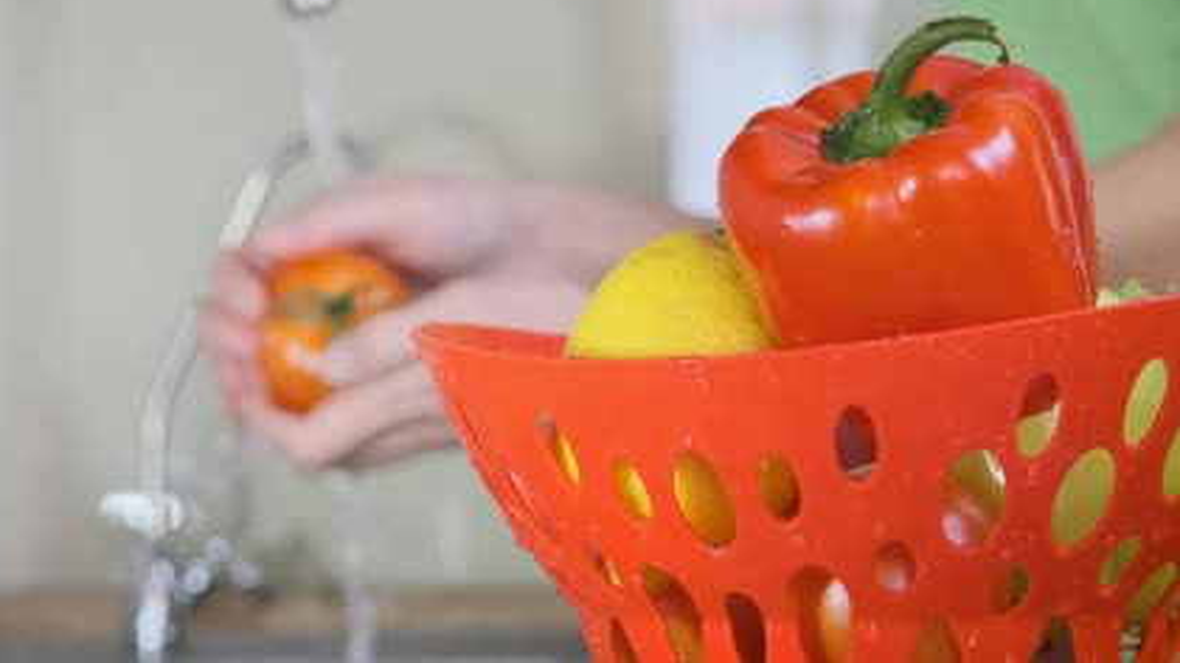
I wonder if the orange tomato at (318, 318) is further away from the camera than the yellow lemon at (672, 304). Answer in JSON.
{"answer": true}
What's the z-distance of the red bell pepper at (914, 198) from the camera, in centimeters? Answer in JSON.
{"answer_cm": 78.7}
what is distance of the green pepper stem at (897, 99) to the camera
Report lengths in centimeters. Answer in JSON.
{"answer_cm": 80.1}
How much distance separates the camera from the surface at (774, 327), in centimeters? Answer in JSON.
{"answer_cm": 80.0}
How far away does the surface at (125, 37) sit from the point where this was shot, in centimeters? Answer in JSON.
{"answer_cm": 181.7}
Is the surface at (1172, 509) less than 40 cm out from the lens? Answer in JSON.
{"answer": false}
